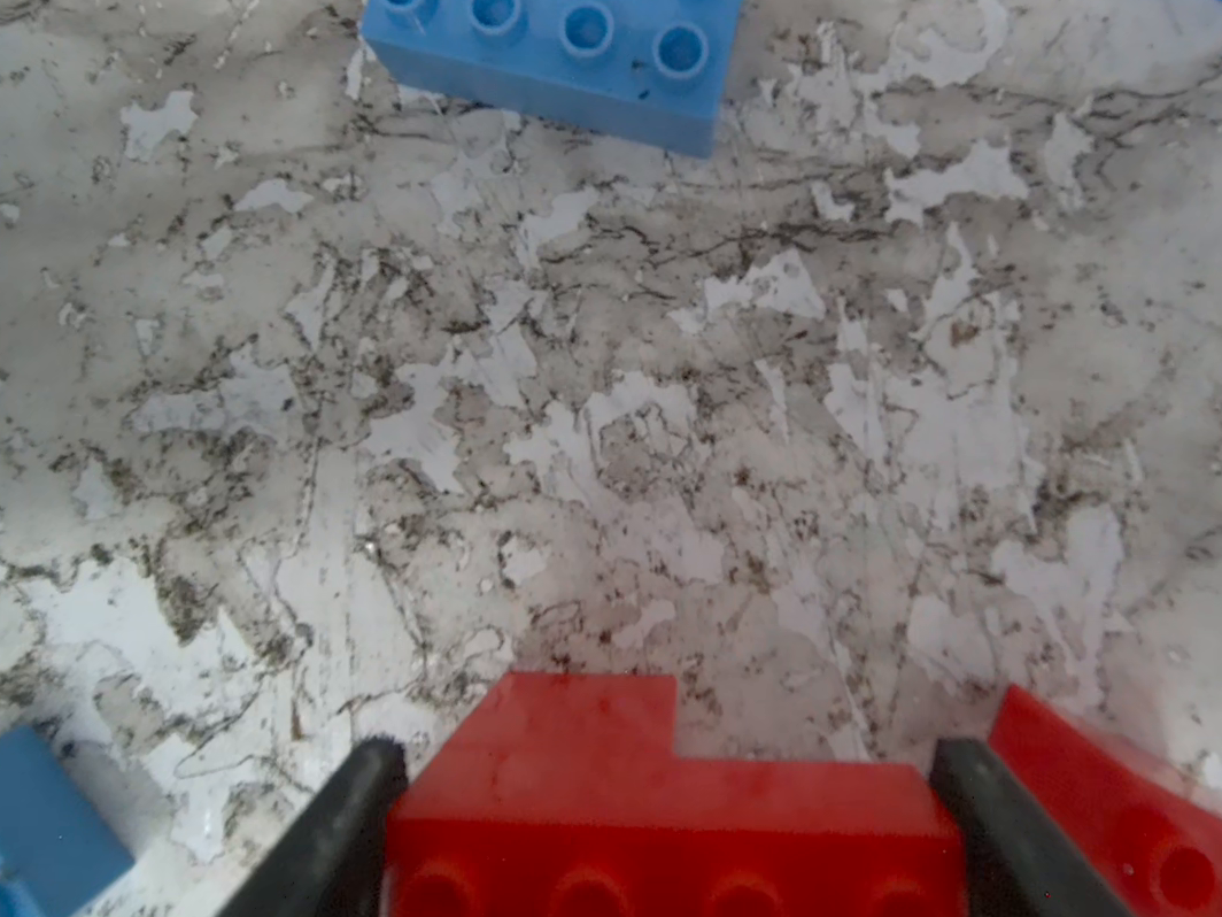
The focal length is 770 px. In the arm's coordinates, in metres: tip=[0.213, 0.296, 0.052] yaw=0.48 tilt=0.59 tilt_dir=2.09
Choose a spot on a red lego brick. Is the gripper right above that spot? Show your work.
Red lego brick: pixel (675, 875)
Spot straight below the gripper: (655, 795)
Offset right in the image ~ 0.002 m
Offset up in the image ~ 0.000 m
Image right, in the arm's axes = (cos(yaw), sin(yaw)) = (cos(0.48), sin(0.48)) = (0.887, 0.462)
Image up, in the arm's axes = (-sin(yaw), cos(yaw)) = (-0.462, 0.887)
Move = offset right * image right + offset up * image up = 0.002 * (0.887, 0.462) + 0.000 * (-0.462, 0.887) = (0.002, 0.001) m
New position = tip + move = (0.213, 0.296) + (0.002, 0.001) = (0.215, 0.297) m
Length of the move = sqrt(0.002**2 + 0.001**2) = 0.002 m
Lined up (within 0.02 m)? 0.002 < 0.02, so yes
